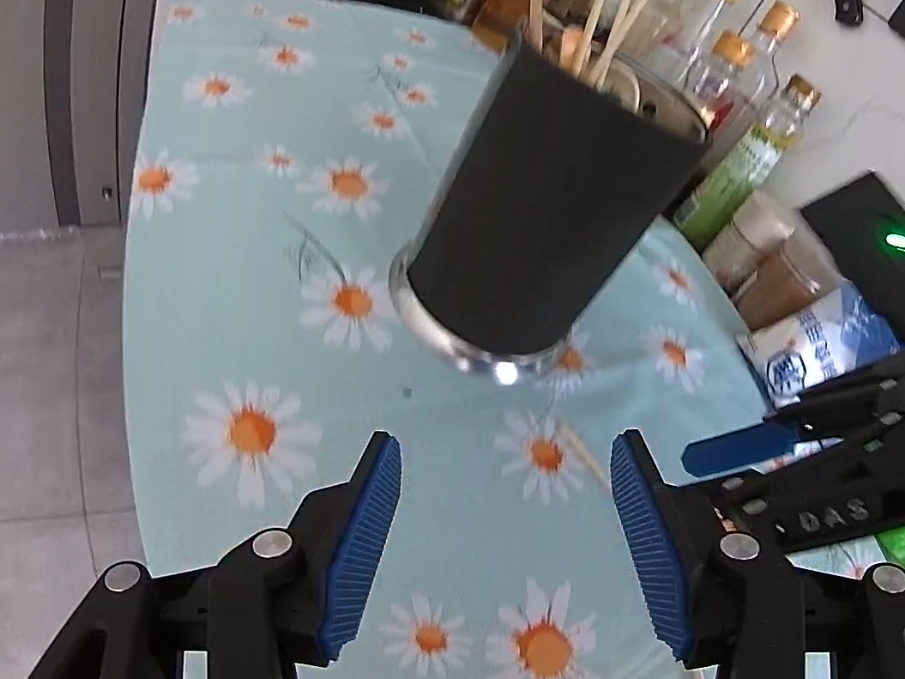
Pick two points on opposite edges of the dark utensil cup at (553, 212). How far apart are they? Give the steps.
Physical span ≈ 9.6 cm
Edge pixels: (452, 159), (628, 251)
Apparent span = √((628 − 452)² + (251 − 159)²) = 199 px
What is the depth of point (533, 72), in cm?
19.8
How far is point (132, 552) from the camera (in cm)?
74.8
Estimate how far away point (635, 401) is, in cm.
33.1
